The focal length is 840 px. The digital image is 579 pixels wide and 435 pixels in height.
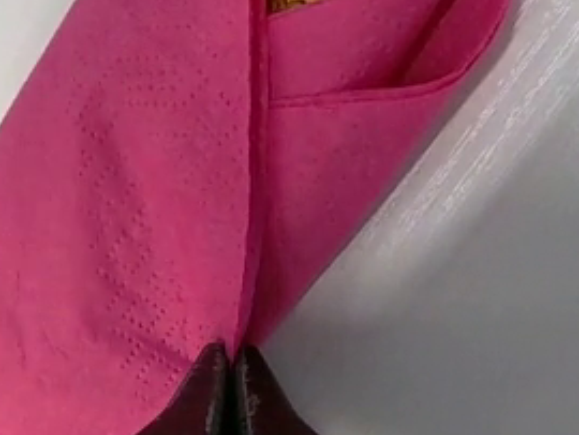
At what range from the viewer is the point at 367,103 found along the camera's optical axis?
0.126 meters

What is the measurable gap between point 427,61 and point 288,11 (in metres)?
0.022

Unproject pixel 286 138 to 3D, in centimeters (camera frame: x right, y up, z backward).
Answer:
(-0.1, 1.2, -13.2)

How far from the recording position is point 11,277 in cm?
16.8

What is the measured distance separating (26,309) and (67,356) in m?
0.014

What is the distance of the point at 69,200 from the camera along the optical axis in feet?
0.514

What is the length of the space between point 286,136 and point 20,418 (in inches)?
3.50

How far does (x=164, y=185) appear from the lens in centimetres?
14.5

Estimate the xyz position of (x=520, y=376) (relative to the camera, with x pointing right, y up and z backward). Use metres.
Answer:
(0.034, -0.024, -0.125)

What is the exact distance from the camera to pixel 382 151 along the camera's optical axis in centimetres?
12.8

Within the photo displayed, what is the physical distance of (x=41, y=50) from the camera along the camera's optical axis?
0.167 m

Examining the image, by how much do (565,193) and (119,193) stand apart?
0.076m

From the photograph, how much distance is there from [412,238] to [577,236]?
0.025 meters

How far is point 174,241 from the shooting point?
5.72 inches

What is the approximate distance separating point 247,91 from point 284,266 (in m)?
0.030

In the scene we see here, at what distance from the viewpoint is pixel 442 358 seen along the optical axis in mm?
131

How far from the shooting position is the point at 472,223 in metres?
0.125

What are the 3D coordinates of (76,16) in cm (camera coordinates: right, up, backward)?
(-3.9, 3.6, -15.2)
